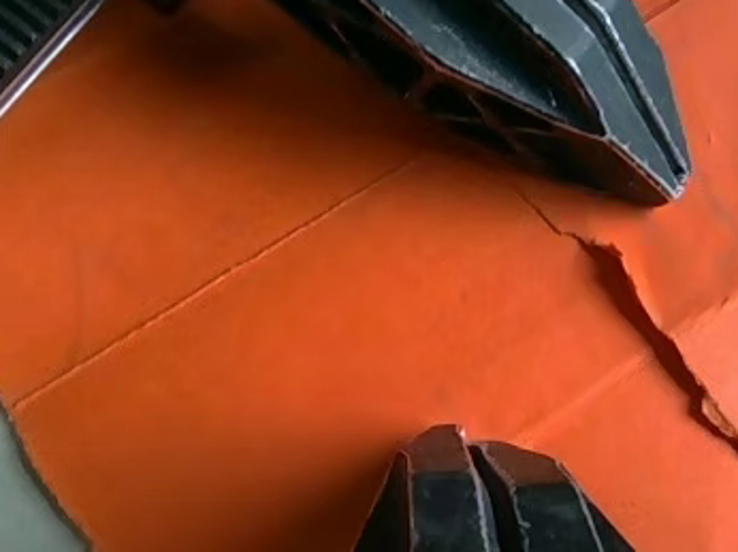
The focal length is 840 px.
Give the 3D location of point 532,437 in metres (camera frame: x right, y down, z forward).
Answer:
(0.021, 0.021, 0.106)

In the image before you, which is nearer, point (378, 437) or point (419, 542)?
point (419, 542)

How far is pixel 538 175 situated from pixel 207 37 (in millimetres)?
53

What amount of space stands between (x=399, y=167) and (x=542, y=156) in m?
0.020

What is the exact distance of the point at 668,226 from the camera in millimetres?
119

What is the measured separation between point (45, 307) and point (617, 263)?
0.254 ft

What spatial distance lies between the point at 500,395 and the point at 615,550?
0.128 feet

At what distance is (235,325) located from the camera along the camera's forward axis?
0.364 ft

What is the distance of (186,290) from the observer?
11.3 centimetres

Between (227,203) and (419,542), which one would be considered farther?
(227,203)

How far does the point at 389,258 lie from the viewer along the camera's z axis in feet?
0.379

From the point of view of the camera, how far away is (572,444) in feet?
0.346

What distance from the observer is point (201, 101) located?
0.407ft

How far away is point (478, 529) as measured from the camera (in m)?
0.070

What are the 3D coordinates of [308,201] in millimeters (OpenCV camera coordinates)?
(-8, -10, 119)

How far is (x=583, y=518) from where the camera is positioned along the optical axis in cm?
7.3

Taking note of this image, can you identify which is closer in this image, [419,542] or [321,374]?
[419,542]

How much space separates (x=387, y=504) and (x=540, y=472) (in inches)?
0.68

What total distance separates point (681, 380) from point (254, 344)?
0.187 ft

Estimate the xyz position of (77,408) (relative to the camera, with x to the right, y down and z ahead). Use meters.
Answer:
(-0.037, 0.017, 0.106)

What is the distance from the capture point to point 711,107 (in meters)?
0.128
